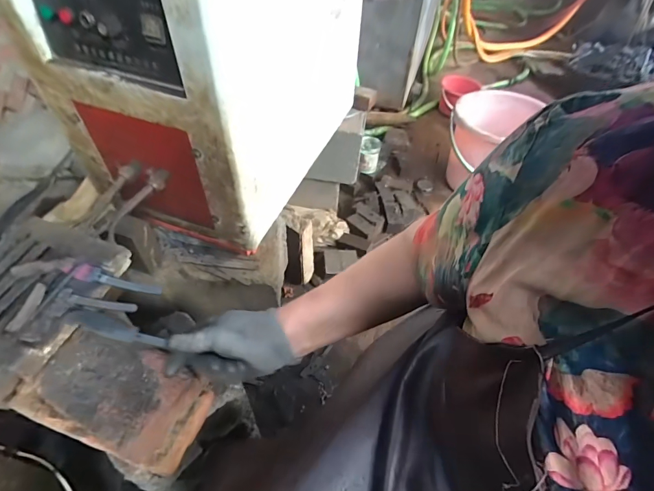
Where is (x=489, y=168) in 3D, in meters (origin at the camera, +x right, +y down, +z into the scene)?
(0.121, -0.057, 0.273)

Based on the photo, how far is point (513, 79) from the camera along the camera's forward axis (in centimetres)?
197.3

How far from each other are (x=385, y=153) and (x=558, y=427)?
4.443 feet

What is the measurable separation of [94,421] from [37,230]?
0.261 meters

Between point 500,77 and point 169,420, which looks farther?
point 500,77

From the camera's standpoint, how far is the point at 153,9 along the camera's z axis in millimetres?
419

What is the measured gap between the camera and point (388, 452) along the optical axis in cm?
37.9

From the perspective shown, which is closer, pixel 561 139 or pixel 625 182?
pixel 625 182

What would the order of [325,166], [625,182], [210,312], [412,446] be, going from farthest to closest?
[325,166] > [210,312] > [412,446] > [625,182]

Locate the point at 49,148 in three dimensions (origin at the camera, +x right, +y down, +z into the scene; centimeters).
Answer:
(-86.9, -30.3, 115.2)

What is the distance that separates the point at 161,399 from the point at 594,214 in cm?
46.4

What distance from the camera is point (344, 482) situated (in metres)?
0.365

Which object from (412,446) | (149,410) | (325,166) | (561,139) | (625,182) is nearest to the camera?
(625,182)

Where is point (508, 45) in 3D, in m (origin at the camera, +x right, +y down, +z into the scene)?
(0.995, -1.098, 2.016)

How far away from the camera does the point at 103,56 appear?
0.486m

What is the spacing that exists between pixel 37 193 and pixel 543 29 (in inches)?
99.28

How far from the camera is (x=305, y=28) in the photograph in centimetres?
112.2

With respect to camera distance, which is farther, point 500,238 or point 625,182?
point 500,238

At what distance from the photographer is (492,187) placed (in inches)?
10.25

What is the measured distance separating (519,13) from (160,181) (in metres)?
2.123

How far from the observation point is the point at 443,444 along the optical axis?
0.326m

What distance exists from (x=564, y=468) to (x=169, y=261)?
665 mm

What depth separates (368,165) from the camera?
1.380m
